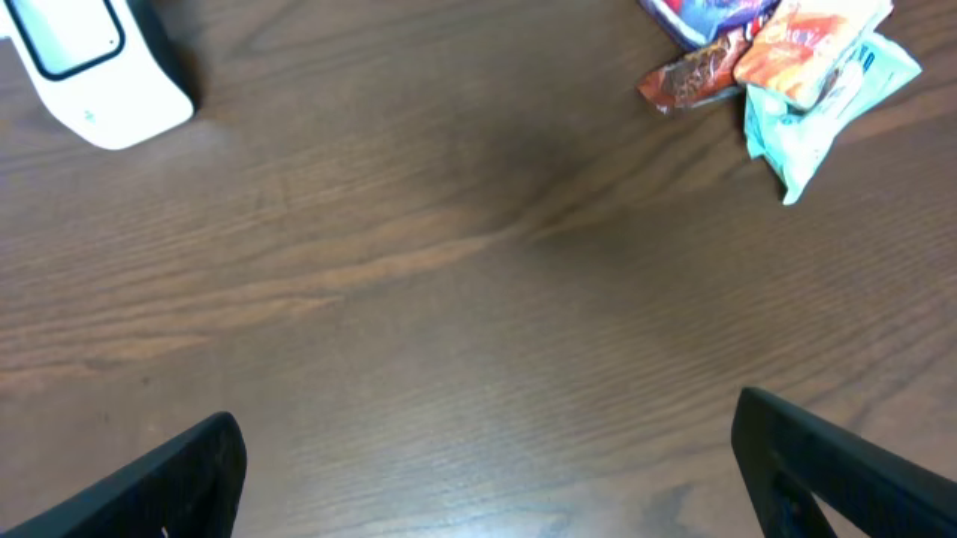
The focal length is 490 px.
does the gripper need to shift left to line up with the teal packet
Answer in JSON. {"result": false}
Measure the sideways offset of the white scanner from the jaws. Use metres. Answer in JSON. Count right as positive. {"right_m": -0.285}
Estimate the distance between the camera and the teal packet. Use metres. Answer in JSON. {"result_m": 0.308}
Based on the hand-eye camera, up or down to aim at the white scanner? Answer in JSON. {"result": "up"}
